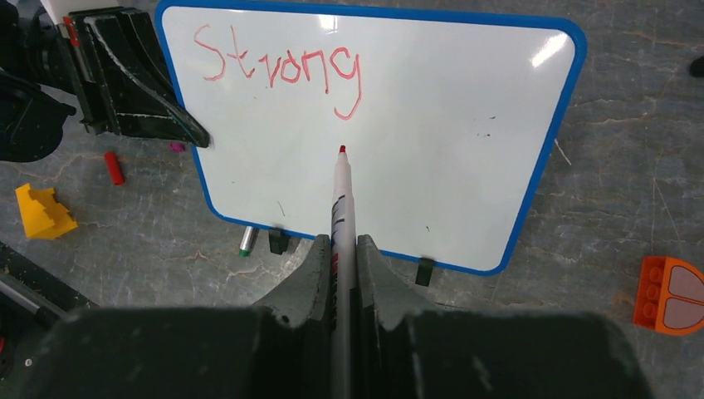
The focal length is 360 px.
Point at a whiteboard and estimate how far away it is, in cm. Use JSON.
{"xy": [433, 89], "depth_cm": 24.1}
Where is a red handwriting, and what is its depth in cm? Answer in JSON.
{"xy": [286, 70], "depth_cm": 26.4}
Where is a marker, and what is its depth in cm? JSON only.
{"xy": [343, 237], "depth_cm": 13.1}
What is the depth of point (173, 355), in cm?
3.1
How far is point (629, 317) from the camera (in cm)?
32.6
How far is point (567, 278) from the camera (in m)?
0.340
